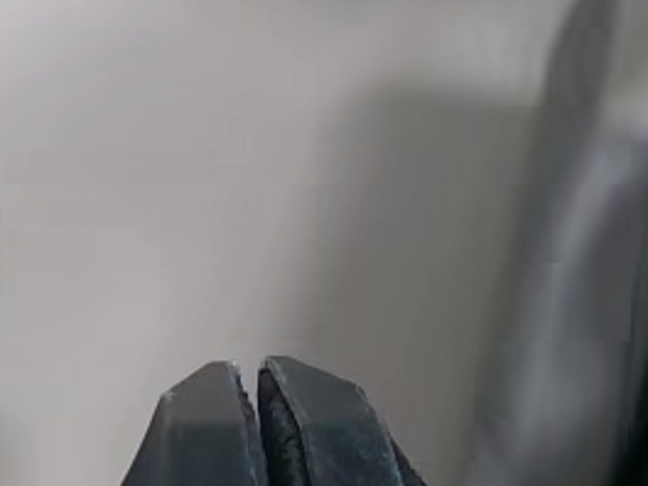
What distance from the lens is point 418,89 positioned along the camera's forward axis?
8.62 inches

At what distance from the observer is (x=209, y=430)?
0.252 ft

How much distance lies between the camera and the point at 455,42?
22.9cm

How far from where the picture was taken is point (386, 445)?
0.076 meters

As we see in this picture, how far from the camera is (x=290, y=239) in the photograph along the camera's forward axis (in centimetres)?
19.0

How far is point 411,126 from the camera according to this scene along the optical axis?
212 mm

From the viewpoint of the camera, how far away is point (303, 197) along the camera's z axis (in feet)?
0.646
